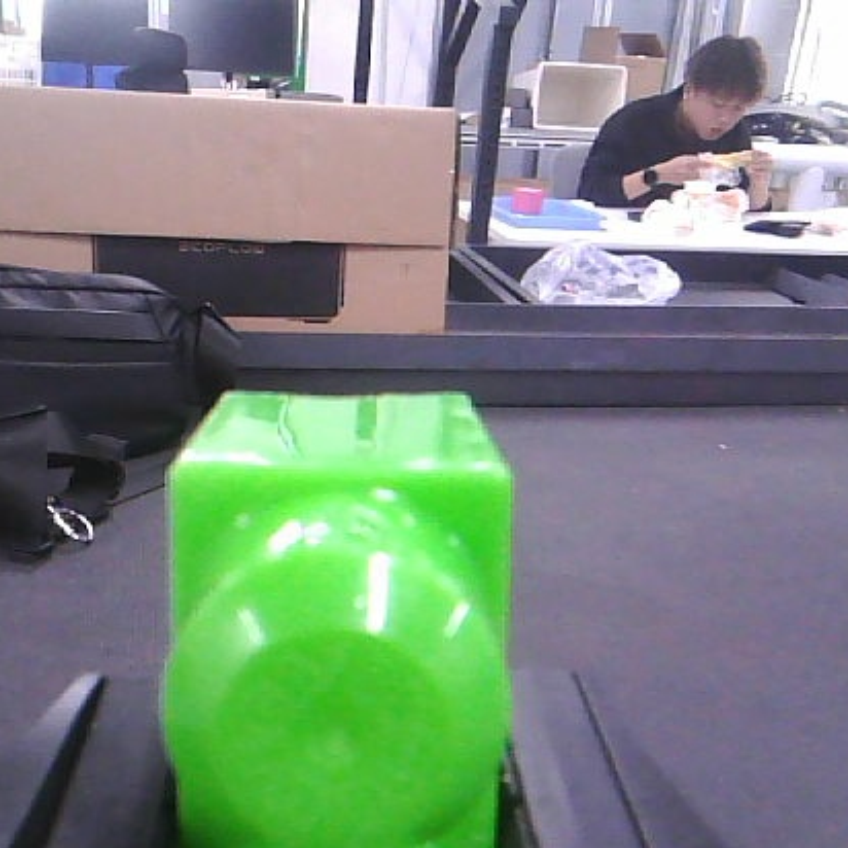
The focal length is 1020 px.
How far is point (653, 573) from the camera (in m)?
0.722
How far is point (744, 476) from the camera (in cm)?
88.9
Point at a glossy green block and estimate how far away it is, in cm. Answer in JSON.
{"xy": [336, 678], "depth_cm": 7.9}
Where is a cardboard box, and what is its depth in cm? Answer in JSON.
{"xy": [295, 215], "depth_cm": 94.6}
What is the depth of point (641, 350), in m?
1.018
